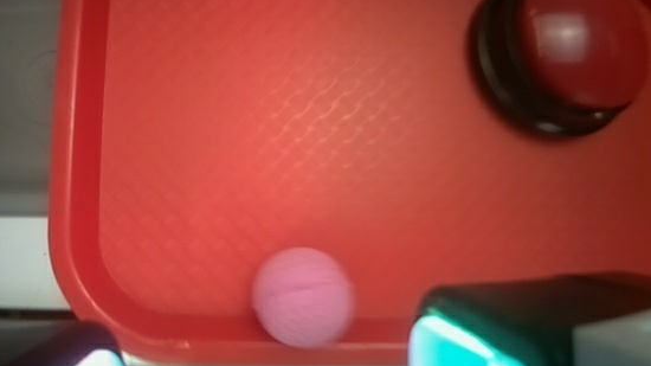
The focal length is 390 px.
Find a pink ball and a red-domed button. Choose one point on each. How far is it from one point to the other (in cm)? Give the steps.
Pink ball: pixel (303, 295), depth ≈ 15.5 cm
Red-domed button: pixel (578, 40), depth ≈ 16.8 cm
Gap in the image plane ≈ 17.1 cm
Depth gap = 16.8 - 15.5 = 1.3 cm
Total distance = √(gap in the image plane² + depth gap²) = √(17.1² + 1.3²) = 17.1 cm
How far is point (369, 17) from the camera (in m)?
0.197
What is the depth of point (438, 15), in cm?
19.7
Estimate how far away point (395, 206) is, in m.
0.196
